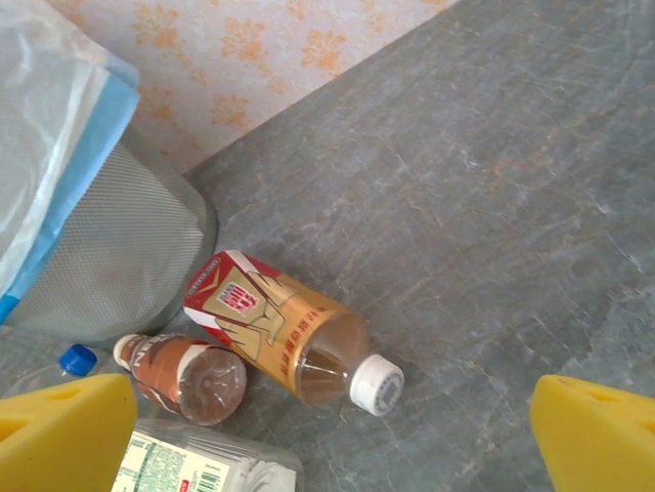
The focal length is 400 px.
1. Would turning the camera left swing it toward or away from the blue cap at (78, 359)?
toward
2. In pixel coordinates, is x of the tan-labelled bottle at (290, 330) minus x of the blue cap at (78, 359) positive or negative?
positive
